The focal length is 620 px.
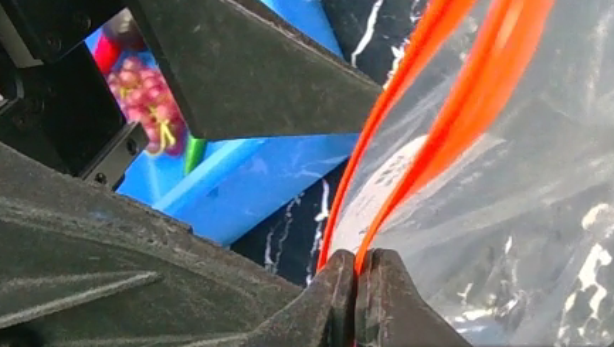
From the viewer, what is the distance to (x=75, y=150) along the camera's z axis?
0.650ft

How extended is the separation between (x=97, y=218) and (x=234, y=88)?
3.63 inches

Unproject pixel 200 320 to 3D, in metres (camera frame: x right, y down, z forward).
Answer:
(-0.023, 0.033, 0.141)

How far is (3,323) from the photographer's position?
0.141m

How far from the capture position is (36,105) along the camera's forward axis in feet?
0.615

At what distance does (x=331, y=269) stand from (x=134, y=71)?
1.815ft

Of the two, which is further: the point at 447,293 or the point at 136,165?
the point at 136,165

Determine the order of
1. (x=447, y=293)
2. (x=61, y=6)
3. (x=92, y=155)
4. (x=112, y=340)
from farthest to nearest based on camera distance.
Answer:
1. (x=447, y=293)
2. (x=92, y=155)
3. (x=61, y=6)
4. (x=112, y=340)

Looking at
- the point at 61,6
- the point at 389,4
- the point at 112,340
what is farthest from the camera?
the point at 389,4

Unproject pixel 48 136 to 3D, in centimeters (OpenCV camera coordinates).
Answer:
(-7.4, -1.0, 19.0)

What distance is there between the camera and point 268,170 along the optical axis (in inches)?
16.65

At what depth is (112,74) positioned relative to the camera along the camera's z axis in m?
0.656

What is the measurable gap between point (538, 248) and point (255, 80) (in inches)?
9.11

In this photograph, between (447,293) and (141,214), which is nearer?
(141,214)

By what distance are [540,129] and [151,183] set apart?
38.5cm

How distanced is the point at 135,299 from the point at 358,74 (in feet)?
0.315

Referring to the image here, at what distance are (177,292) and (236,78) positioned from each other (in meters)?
0.090

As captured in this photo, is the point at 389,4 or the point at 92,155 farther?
the point at 389,4

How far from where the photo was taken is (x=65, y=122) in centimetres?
19.7

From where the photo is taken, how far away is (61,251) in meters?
0.136

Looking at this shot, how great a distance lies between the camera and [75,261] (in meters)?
0.137

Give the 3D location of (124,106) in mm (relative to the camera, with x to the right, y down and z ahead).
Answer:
(-171, -63, 617)

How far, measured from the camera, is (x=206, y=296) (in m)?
0.135
